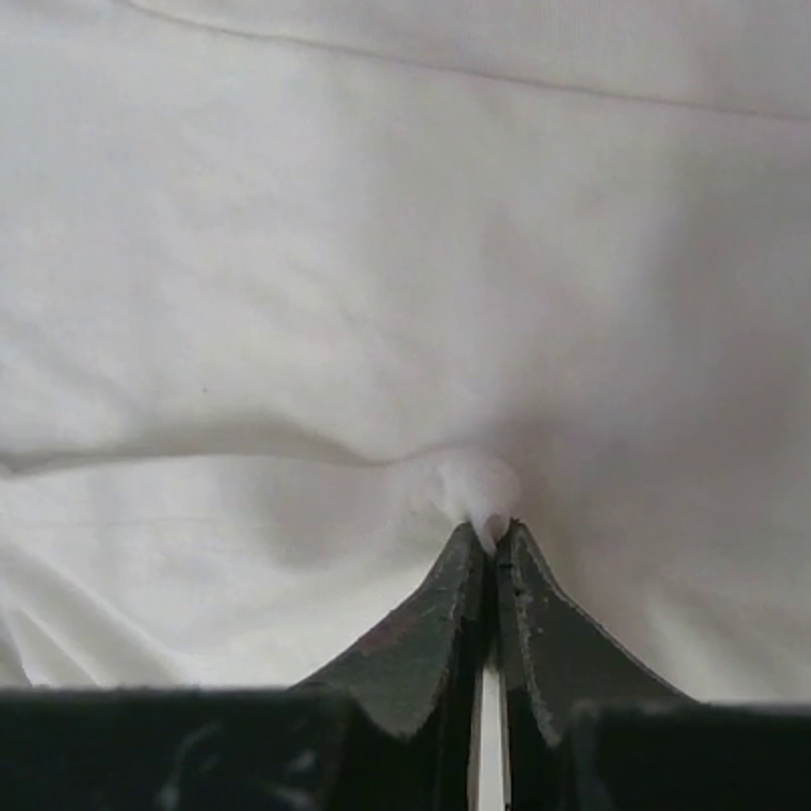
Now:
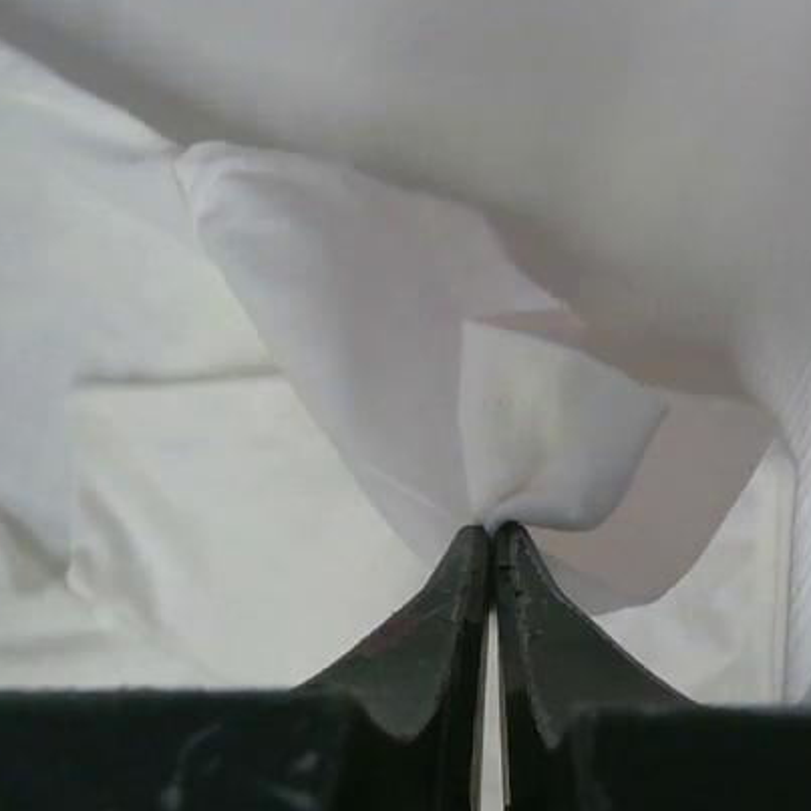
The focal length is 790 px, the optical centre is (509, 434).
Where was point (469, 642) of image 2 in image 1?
on the gripper
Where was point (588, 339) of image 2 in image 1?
hidden
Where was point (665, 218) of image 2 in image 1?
[688, 555]
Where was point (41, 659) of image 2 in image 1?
out of view
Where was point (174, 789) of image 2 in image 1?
on the gripper
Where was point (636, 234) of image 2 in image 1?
[643, 579]
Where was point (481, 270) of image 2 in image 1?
hidden
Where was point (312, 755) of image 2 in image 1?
on the gripper
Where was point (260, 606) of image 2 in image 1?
out of view
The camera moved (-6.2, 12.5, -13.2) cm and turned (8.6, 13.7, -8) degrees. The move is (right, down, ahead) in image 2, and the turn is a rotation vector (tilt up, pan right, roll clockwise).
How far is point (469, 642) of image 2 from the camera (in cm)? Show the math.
Same point in image 1: it moves with the camera, so can't triangulate
Depth by eye ≈ 9.3 cm
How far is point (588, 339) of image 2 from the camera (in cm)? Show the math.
Same point in image 1: hidden, so can't triangulate
Depth by eye ≈ 29.6 cm
